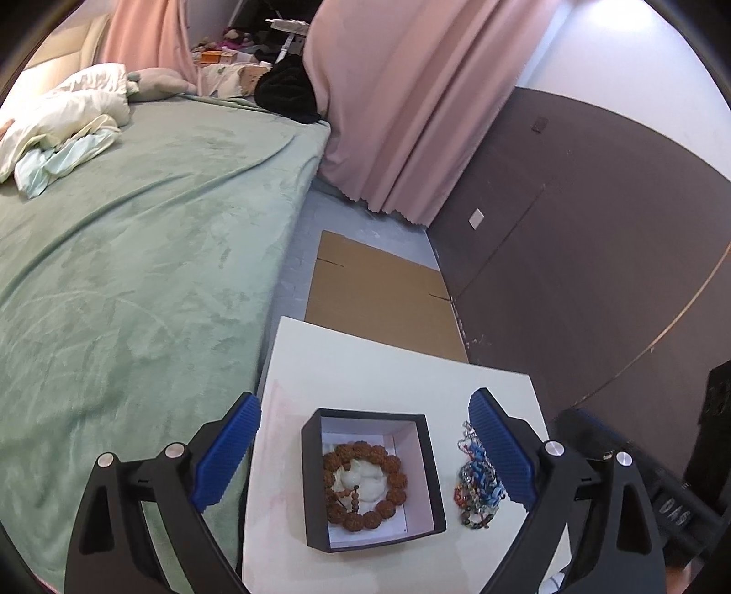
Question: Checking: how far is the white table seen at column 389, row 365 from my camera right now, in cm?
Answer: 35.3

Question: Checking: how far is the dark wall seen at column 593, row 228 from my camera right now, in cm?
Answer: 65.8

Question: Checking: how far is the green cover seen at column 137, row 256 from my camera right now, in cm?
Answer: 28.5

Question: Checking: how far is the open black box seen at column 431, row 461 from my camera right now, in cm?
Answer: 22.6

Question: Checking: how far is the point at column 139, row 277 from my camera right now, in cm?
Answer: 26.9

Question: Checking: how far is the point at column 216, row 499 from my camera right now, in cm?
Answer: 6.4

